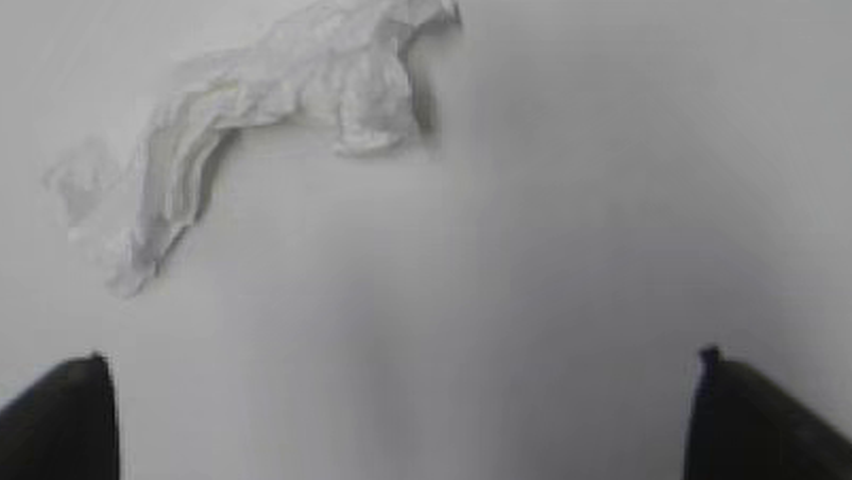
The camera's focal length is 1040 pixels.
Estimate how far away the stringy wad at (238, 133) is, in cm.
25.2
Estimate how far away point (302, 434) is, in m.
0.260
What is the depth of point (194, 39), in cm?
26.0
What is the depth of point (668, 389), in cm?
25.1
